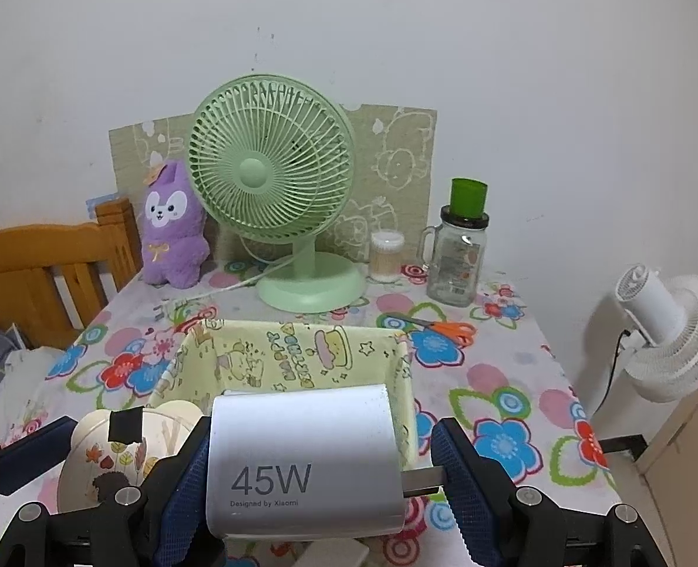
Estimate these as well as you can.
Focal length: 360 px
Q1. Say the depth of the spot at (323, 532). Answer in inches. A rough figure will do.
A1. 3 in.

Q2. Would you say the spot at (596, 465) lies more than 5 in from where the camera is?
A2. Yes.

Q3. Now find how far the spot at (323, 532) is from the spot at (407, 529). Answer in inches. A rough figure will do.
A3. 8 in.

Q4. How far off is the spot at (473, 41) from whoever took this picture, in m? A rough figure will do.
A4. 0.47 m.

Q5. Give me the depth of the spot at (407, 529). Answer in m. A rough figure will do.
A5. 0.24 m.

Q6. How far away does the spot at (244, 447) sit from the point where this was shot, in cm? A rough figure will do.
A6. 9 cm.

